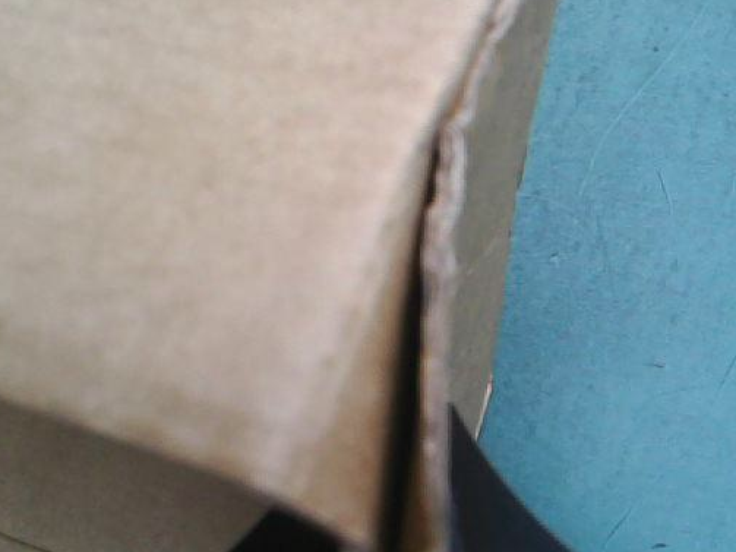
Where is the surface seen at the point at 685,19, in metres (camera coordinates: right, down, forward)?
(0.121, -0.098, 0.275)

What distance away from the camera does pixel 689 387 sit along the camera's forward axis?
0.779 ft

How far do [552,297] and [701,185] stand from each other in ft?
0.22

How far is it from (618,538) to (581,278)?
85 mm

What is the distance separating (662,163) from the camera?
26.0 centimetres

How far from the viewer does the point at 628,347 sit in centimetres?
24.4

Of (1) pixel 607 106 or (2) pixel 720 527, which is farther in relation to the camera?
(1) pixel 607 106

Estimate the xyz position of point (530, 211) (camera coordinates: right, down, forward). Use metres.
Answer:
(0.060, -0.024, 0.263)

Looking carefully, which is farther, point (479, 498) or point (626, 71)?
point (626, 71)

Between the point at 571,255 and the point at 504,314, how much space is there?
1.26 inches

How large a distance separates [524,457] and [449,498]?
6.26 inches

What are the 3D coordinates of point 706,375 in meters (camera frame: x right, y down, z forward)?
(0.111, 0.033, 0.238)

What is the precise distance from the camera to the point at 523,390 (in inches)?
9.68

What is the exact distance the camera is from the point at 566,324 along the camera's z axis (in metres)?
0.25

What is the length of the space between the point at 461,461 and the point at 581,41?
22.8 centimetres

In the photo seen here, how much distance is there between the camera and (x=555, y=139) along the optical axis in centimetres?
27.0

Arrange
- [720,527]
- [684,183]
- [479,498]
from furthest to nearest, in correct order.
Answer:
[684,183] → [720,527] → [479,498]

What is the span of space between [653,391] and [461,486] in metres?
0.17

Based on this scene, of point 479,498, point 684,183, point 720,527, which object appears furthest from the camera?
point 684,183

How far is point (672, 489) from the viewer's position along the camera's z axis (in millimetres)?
230

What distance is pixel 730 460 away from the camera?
23.0 centimetres

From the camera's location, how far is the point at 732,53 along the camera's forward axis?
268 millimetres

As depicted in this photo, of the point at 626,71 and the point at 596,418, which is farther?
the point at 626,71
